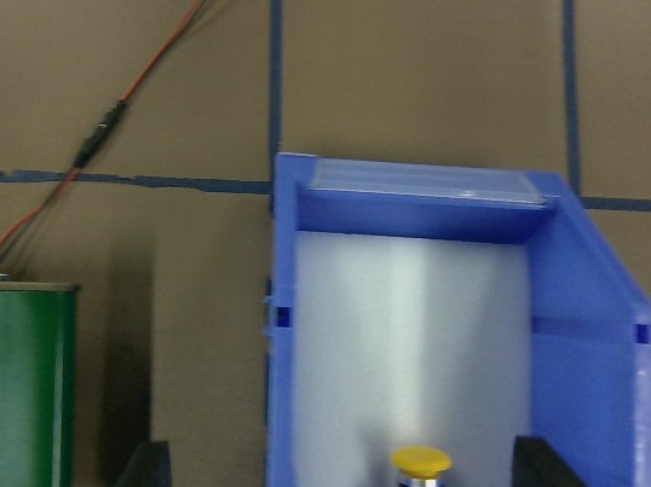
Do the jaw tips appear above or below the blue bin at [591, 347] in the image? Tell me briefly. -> The jaw tips appear below the blue bin at [591, 347] in the image.
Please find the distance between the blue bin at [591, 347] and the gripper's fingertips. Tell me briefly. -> The blue bin at [591, 347] is 0.250 m away.
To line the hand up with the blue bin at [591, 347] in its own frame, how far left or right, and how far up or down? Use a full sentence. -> The gripper should go 0.168 m to the right and 0.022 m down.
